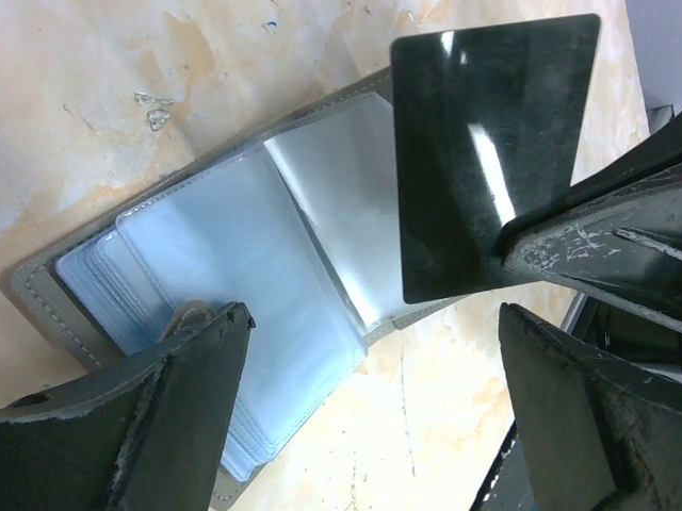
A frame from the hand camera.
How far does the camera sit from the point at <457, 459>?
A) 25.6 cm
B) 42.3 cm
A) 25.6 cm
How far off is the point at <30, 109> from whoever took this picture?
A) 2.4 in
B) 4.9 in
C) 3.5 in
B) 4.9 in
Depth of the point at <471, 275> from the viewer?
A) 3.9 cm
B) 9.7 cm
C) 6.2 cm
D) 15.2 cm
D) 15.2 cm
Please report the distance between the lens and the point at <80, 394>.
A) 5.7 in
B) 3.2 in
B) 3.2 in
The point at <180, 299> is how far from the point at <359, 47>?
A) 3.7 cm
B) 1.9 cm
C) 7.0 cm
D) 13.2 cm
D) 13.2 cm
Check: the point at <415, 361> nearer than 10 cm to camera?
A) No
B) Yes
A) No
